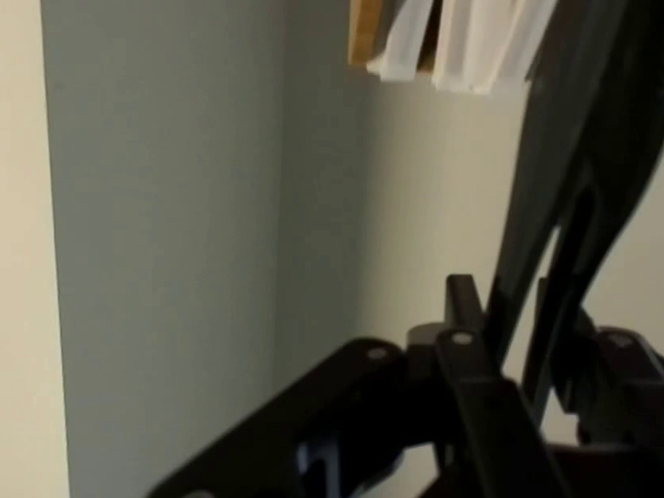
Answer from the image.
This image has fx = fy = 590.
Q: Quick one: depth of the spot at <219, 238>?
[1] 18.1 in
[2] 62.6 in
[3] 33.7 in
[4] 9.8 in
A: 3
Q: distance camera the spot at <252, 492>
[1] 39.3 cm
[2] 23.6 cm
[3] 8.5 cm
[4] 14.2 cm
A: 3
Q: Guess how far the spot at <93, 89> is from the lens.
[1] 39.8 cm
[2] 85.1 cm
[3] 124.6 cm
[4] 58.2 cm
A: 4
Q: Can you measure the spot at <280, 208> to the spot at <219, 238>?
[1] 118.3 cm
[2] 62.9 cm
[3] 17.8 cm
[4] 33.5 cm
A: 3
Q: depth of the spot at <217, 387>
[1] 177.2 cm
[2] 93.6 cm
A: 2
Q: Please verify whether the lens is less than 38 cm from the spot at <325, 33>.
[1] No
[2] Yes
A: 1
